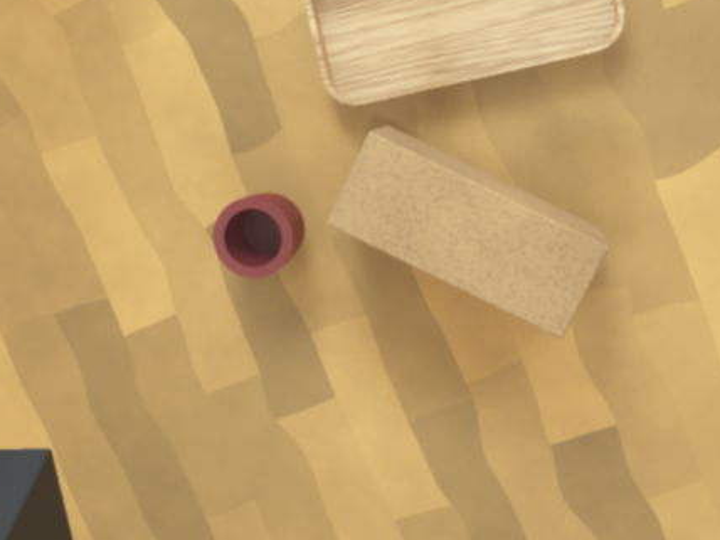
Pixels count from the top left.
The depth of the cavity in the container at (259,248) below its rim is 2.4 cm.
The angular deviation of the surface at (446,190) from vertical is 90°.
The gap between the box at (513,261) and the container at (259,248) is 2.0 cm.
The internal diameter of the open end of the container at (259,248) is 2.4 cm.
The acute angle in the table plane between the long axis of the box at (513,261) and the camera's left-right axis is 25°.
